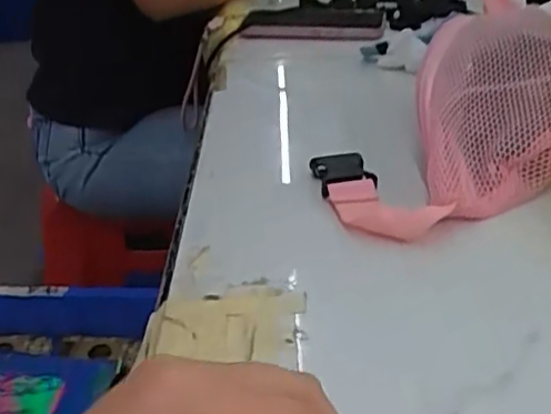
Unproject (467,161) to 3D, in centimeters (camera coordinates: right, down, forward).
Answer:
(12.2, -2.9, 44.3)

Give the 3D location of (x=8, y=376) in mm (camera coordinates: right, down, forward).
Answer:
(-277, 176, 713)

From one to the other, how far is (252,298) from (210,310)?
0.024 metres

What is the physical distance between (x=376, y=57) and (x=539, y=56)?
21.3 centimetres

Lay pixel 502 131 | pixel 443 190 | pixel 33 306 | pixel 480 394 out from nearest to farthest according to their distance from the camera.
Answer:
pixel 480 394
pixel 443 190
pixel 502 131
pixel 33 306

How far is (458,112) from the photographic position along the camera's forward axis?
470mm

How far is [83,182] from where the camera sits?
0.946m

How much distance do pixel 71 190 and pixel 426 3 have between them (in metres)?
0.534

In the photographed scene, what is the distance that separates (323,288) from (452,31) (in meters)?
0.242

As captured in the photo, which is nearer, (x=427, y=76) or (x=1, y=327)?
(x=427, y=76)

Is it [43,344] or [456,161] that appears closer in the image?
[456,161]

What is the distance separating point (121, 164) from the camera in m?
0.908

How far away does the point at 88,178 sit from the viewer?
3.069 feet

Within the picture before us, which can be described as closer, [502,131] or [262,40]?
[502,131]

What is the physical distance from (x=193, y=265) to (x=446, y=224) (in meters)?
0.152

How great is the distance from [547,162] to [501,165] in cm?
3.3

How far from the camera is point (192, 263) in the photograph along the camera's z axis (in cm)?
40.7

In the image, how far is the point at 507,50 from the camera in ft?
1.617

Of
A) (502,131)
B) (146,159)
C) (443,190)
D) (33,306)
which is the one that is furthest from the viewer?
(146,159)

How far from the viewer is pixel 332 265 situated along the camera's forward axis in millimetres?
432

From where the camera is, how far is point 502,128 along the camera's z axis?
1.532 feet

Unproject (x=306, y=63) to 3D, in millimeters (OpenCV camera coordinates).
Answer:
(34, -162, 776)

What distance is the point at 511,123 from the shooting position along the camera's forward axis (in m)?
0.469
